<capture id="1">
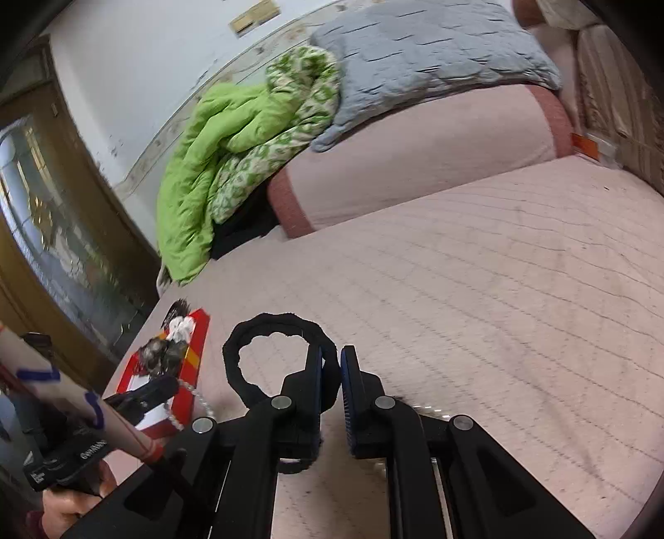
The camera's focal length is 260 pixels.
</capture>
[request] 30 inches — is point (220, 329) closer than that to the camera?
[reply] yes
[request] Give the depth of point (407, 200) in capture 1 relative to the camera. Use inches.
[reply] 20.0 inches
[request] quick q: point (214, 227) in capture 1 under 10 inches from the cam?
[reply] no
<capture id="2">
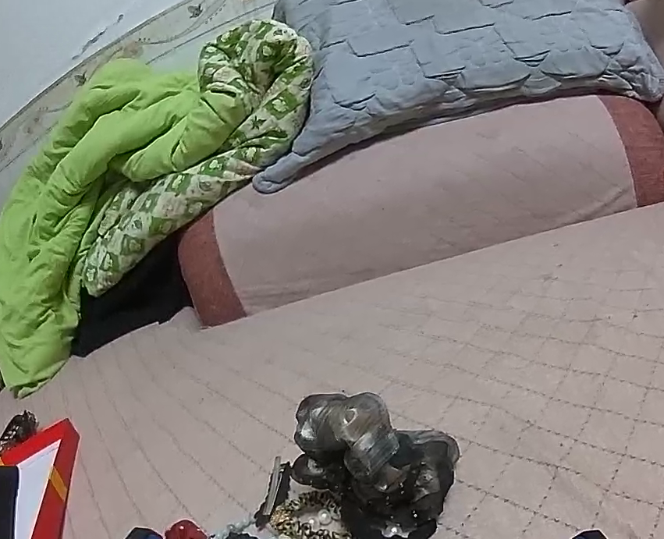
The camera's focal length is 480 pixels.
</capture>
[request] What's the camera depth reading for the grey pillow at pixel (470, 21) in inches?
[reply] 26.2 inches
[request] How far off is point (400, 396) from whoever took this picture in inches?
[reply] 14.9 inches
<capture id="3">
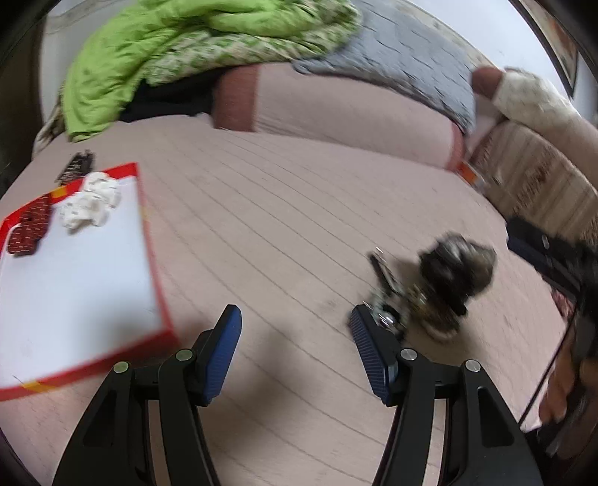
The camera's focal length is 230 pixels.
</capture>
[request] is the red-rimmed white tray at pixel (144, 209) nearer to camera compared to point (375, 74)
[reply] yes
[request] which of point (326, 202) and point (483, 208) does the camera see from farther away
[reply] point (483, 208)
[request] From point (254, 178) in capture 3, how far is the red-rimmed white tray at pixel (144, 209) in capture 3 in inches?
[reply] 6.4 inches
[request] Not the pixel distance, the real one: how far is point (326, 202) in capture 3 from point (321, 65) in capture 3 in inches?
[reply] 15.4 inches
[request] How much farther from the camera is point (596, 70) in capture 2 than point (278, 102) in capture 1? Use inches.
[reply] 5.9 inches
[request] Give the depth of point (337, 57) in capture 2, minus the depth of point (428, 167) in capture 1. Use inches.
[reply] 9.3 inches
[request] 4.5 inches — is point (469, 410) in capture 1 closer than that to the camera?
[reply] no
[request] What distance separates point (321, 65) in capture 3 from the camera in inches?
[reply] 16.5 inches
